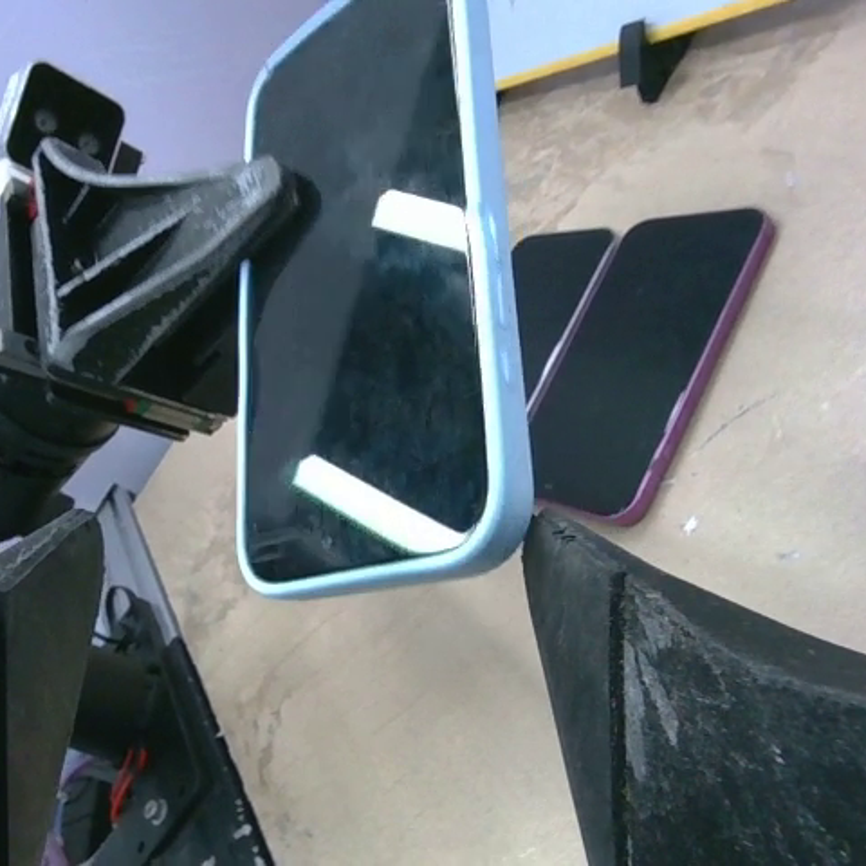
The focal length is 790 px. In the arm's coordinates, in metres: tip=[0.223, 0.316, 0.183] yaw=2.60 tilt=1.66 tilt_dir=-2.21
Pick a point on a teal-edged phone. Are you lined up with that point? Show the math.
Teal-edged phone: at (383, 433)
Spot straight below the gripper: (345, 544)
Offset right in the image ≈ 0.017 m
Offset up in the image ≈ 0.015 m
Image right, in the arm's axes = (cos(yaw), sin(yaw)) = (cos(2.60), sin(2.60)) = (-0.857, 0.516)
Image up, in the arm's axes = (-sin(yaw), cos(yaw)) = (-0.516, -0.857)
Move = offset right * image right + offset up * image up = 0.017 * (-0.857, 0.516) + 0.015 * (-0.516, -0.857) = (-0.022, -0.004) m
Goal = tip + move = (0.223, 0.316) + (-0.022, -0.004) = (0.201, 0.312) m
Distance to move = sqrt((-0.022)^2 + (-0.004)^2) = 0.022 m
Lined up (within 0.02 m)? 0.022 >= 0.02, so no
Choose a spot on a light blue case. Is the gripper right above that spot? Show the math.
Light blue case: at (495, 536)
Spot straight below the gripper: (345, 544)
Offset right in the image ≈ 0.030 m
Offset up in the image ≈ -0.013 m
Image right, in the arm's axes = (cos(yaw), sin(yaw)) = (cos(2.60), sin(2.60)) = (-0.857, 0.516)
Image up, in the arm's axes = (-sin(yaw), cos(yaw)) = (-0.516, -0.857)
Move = offset right * image right + offset up * image up = 0.030 * (-0.857, 0.516) + (-0.013) * (-0.516, -0.857) = (-0.019, 0.027) m
Goal = tip + move = (0.223, 0.316) + (-0.019, 0.027) = (0.204, 0.343) m
Distance to move = sqrt((-0.019)^2 + 0.027^2) = 0.033 m
Lined up (within 0.02 m)? 0.033 >= 0.02, so no
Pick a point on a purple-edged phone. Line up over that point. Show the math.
Purple-edged phone: at (643, 341)
Spot straight below the gripper: (345, 544)
Offset right in the image ≈ 0.032 m
Offset up in the image ≈ 0.171 m
Image right, in the arm's axes = (cos(yaw), sin(yaw)) = (cos(2.60), sin(2.60)) = (-0.857, 0.516)
Image up, in the arm's axes = (-sin(yaw), cos(yaw)) = (-0.516, -0.857)
Move = offset right * image right + offset up * image up = 0.032 * (-0.857, 0.516) + 0.171 * (-0.516, -0.857) = (-0.116, -0.130) m
Goal = tip + move = (0.223, 0.316) + (-0.116, -0.130) = (0.107, 0.186) m
Distance to move = sqrt((-0.116)^2 + (-0.130)^2) = 0.174 m
Already lined up (within 0.02 m)? 0.174 >= 0.02, so no
